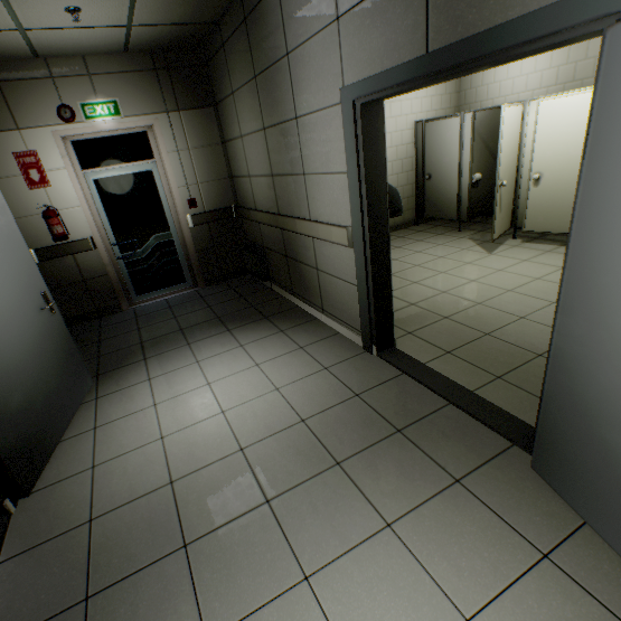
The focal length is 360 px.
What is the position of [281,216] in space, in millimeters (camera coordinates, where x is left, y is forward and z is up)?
(356, 4277, 1105)

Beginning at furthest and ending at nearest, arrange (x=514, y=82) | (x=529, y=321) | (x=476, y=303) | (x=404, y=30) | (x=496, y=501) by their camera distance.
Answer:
(x=514, y=82), (x=476, y=303), (x=529, y=321), (x=404, y=30), (x=496, y=501)

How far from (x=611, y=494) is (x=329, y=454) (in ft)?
4.70

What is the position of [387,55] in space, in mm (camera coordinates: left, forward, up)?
(-458, 2237, 1532)

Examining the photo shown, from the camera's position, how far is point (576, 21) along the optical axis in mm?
1384

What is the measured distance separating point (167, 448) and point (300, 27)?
3.43 meters

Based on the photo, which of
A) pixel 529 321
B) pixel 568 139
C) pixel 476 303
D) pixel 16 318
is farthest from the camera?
pixel 568 139

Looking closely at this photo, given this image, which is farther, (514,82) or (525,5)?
(514,82)

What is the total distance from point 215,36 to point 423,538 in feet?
18.1

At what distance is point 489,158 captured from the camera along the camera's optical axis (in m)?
6.71

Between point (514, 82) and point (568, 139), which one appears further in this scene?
point (514, 82)

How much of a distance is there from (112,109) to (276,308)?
3.44 m

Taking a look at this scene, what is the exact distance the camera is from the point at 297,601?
1600mm

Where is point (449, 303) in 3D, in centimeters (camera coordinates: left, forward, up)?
(-159, 419, 7)

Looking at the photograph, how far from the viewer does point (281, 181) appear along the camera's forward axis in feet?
13.4

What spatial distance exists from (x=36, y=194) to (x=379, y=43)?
470 cm

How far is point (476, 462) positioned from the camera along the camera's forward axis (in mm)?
2172

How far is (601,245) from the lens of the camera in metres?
1.41

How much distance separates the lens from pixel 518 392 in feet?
8.83

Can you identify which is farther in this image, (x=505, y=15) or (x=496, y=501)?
(x=496, y=501)

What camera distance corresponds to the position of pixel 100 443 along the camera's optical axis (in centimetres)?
277

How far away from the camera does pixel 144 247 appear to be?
560 centimetres

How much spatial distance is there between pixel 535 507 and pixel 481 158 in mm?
6320
